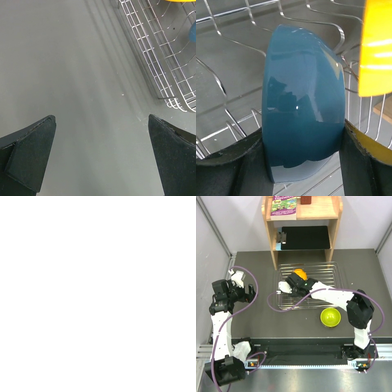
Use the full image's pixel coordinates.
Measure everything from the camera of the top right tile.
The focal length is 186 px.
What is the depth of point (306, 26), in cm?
22.9
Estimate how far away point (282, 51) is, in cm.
9.1
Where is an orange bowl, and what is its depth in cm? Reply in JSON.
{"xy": [389, 41], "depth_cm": 15.5}
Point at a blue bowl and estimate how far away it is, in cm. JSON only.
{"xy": [301, 107], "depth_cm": 9.1}
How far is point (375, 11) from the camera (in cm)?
15.2
